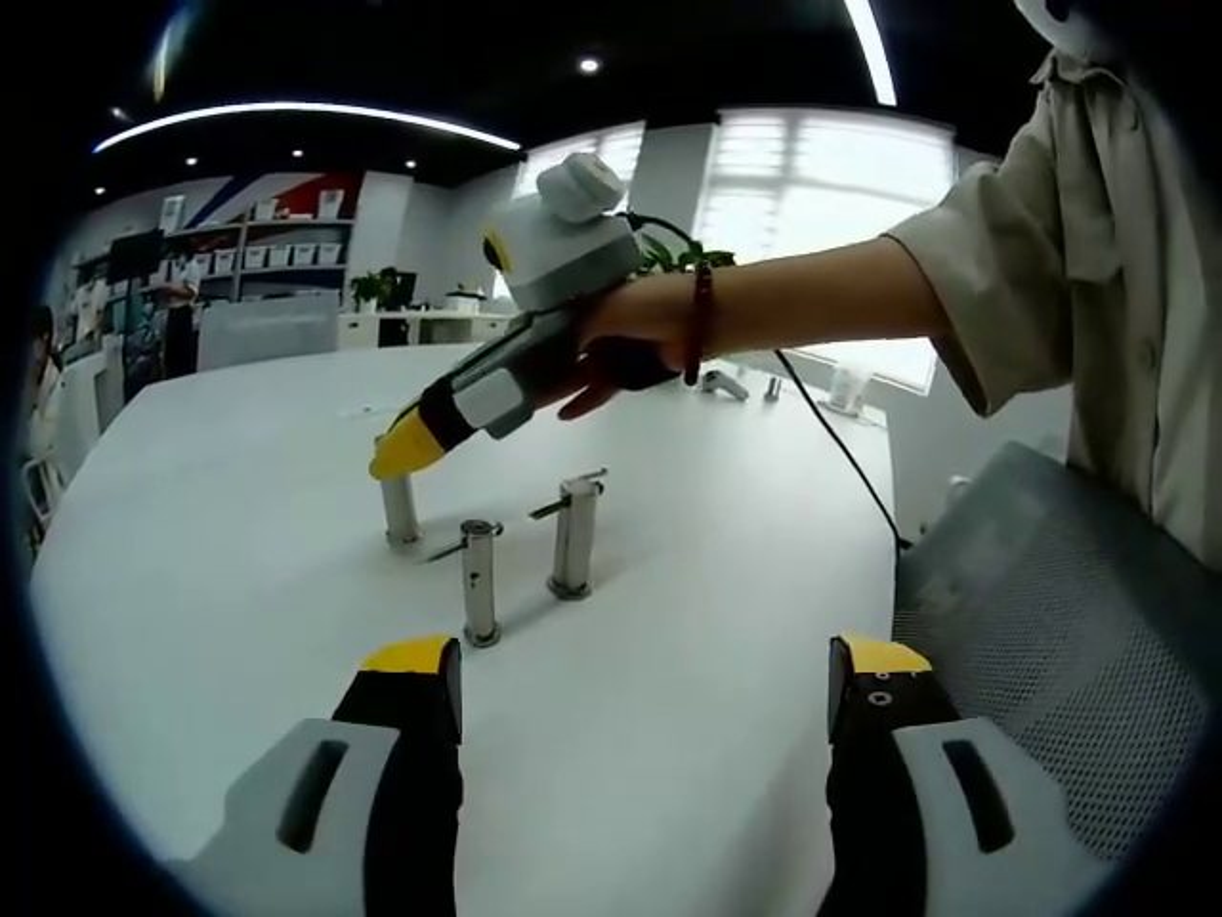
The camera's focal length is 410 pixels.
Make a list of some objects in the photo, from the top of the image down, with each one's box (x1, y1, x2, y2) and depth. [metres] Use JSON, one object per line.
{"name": "white window blind", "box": [697, 111, 955, 392], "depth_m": 2.090}
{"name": "white window blind", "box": [493, 122, 643, 298], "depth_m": 2.764}
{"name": "green potted plant", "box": [349, 267, 395, 311], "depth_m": 2.596}
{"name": "white cabinet", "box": [338, 313, 378, 350], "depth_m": 2.230}
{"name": "white cabinet", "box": [472, 317, 510, 342], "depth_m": 3.102}
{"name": "metal cylinder", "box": [380, 476, 422, 546], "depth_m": 0.217}
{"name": "metal cylinder", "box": [548, 478, 601, 600], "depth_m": 0.213}
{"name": "metal cylinder", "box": [460, 520, 500, 648], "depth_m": 0.167}

